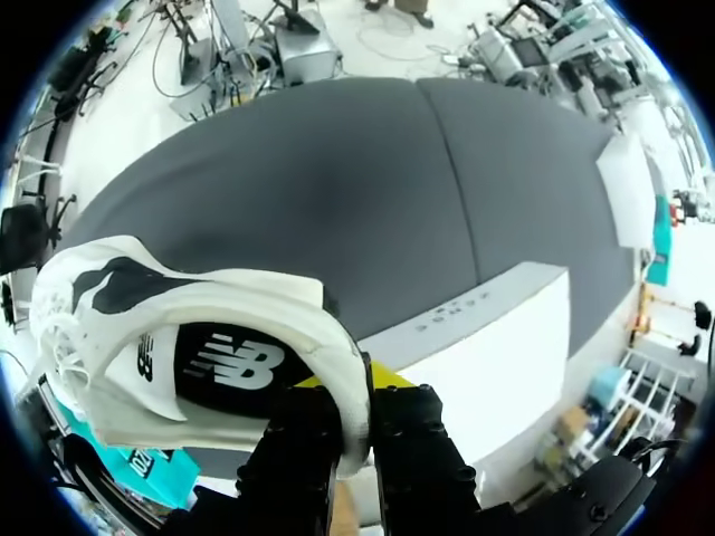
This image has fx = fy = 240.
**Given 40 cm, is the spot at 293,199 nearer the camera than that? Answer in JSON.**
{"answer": true}

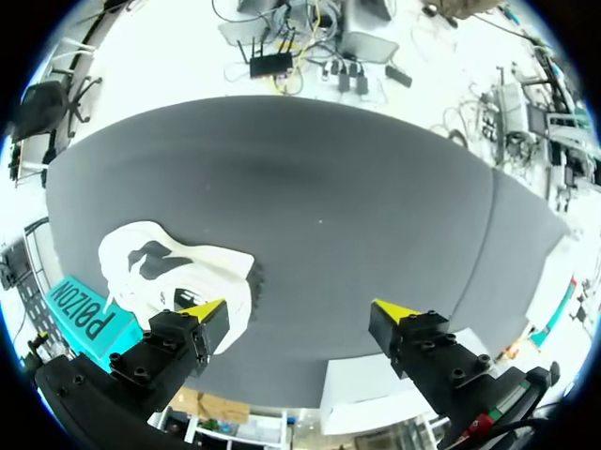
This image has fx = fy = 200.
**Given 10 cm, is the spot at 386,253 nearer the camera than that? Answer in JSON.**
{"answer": false}

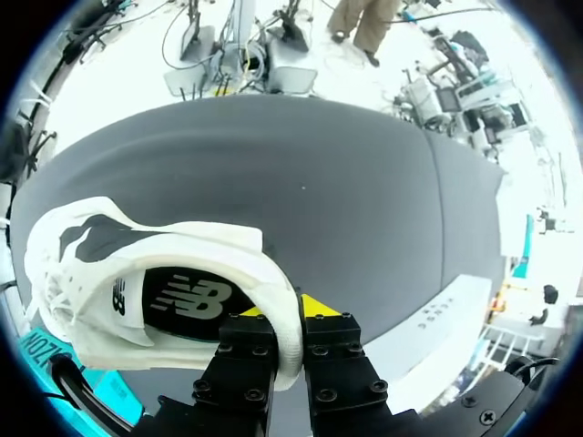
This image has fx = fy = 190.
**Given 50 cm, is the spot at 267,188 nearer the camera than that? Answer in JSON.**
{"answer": true}

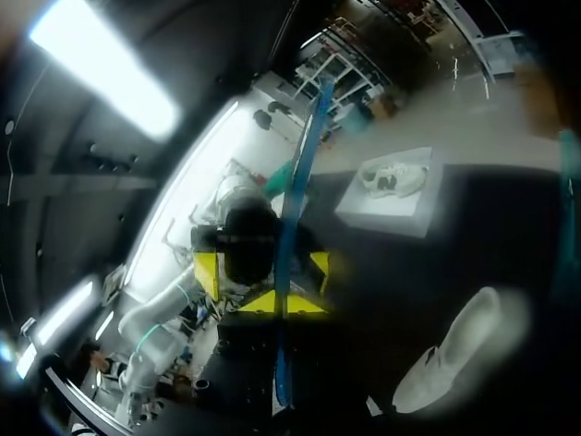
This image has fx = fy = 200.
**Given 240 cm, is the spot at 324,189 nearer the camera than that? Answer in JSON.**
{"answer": true}

